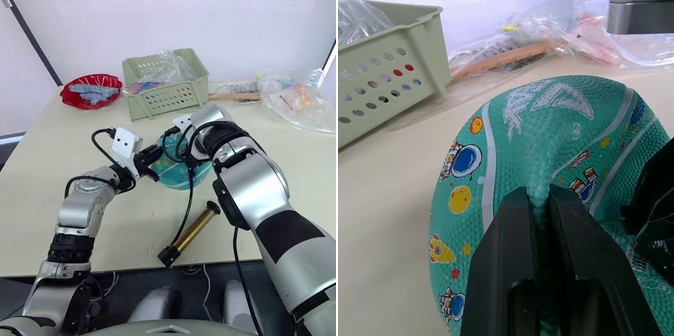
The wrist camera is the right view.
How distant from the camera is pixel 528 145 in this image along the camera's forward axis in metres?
0.100

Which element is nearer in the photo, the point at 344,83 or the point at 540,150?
the point at 540,150

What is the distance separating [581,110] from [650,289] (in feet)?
0.315

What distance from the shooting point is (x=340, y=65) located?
0.908ft

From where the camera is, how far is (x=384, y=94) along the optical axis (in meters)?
0.324

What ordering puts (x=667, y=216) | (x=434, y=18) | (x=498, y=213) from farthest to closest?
(x=434, y=18), (x=667, y=216), (x=498, y=213)

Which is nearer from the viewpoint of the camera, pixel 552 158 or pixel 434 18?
pixel 552 158

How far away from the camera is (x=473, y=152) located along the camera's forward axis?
0.130 meters

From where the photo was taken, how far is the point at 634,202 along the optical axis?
142 mm

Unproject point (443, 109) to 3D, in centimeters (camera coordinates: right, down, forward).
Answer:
(-8.9, -8.4, 39.3)

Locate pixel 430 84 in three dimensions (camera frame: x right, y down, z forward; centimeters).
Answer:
(-10.3, -11.3, 37.6)

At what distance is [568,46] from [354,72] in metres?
0.358

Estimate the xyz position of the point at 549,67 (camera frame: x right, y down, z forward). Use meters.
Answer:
(0.076, -0.179, 0.486)

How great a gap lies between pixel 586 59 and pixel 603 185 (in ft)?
1.346

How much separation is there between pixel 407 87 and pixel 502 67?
192 mm

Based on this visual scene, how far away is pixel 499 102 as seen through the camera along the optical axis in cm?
13.1

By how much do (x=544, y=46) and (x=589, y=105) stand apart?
17.59 inches

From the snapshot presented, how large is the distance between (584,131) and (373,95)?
0.279 m

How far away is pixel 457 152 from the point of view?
140mm

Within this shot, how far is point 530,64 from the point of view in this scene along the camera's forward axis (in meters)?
0.490

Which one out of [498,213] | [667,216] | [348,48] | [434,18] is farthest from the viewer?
[434,18]

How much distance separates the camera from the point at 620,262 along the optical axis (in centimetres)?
6.2

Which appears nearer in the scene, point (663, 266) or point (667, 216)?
point (667, 216)
